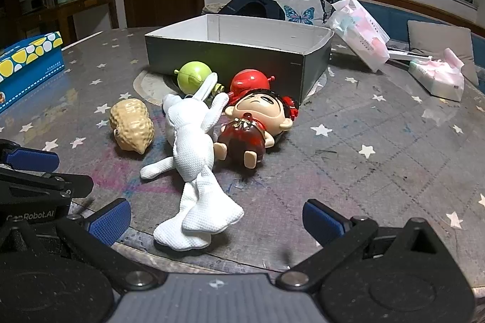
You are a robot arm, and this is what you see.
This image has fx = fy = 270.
[request] Before the grasp: does the tan nut-shaped toy located at 134,132 fit within a 9 centimeters grip aperture?
1) Yes 2) No
[reply] 1) Yes
[request] whats closer to the camera the red toy located at 247,80 or the white plush rabbit
1) the red toy 2) the white plush rabbit
[reply] 2) the white plush rabbit
[request] distance from camera to the tan nut-shaped toy located at 134,132?
1) 12.8 centimeters 2) 25.2 centimeters 3) 49.9 centimeters 4) 98.6 centimeters
[reply] 2) 25.2 centimeters
[request] Depth of the grey box located at 237,35 from the viewer?
1) 53.4 centimeters 2) 96.4 centimeters 3) 173.8 centimeters
[reply] 1) 53.4 centimeters
